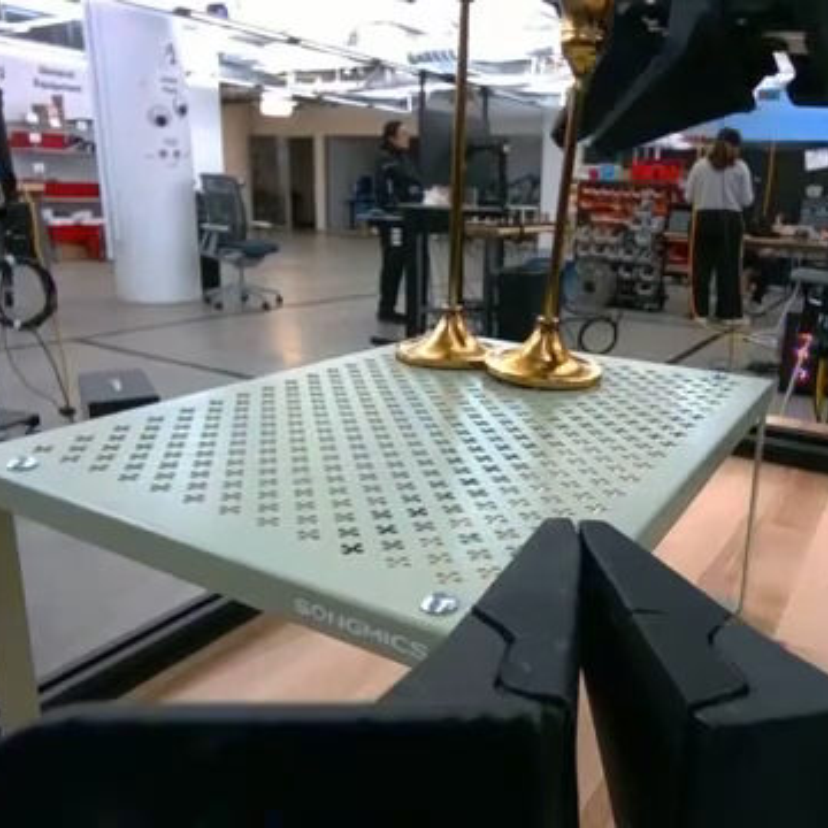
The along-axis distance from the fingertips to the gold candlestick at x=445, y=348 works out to 418 mm.
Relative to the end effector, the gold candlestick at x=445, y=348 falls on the left.
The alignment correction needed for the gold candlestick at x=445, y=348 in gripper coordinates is 58 mm to the left and 77 mm down.
